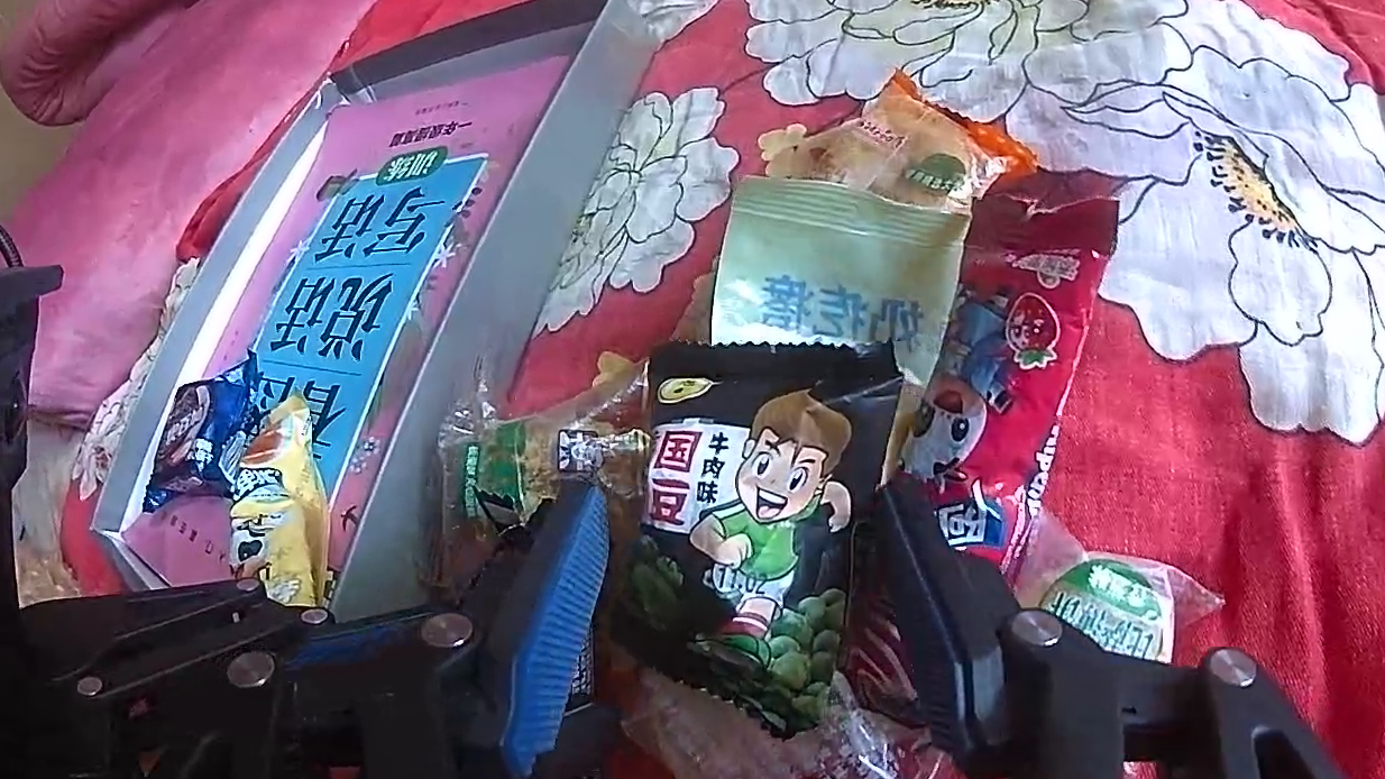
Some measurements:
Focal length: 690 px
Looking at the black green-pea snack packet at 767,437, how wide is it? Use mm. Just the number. 33
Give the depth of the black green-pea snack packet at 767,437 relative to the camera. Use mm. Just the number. 109
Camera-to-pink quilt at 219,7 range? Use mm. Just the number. 477
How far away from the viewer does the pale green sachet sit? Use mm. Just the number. 139
